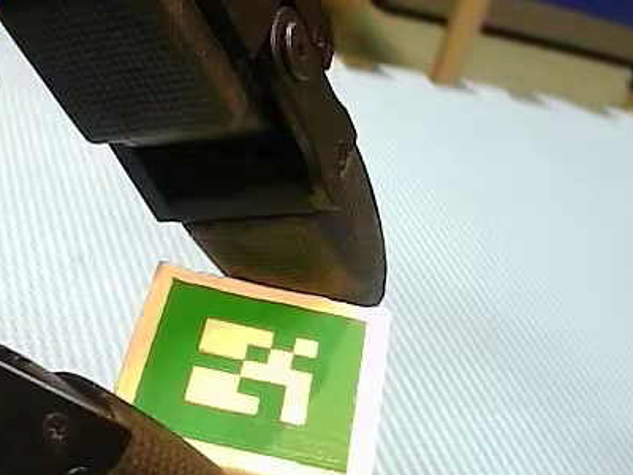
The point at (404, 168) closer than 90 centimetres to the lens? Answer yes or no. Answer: yes
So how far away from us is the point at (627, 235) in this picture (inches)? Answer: Approximately 21.1 inches.
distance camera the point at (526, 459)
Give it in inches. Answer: The depth is 13.4 inches.
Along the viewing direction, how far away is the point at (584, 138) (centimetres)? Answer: That's 66.2 centimetres.
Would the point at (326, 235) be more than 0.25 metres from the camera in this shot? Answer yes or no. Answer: no
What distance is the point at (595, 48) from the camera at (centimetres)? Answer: 295.9 centimetres or so.
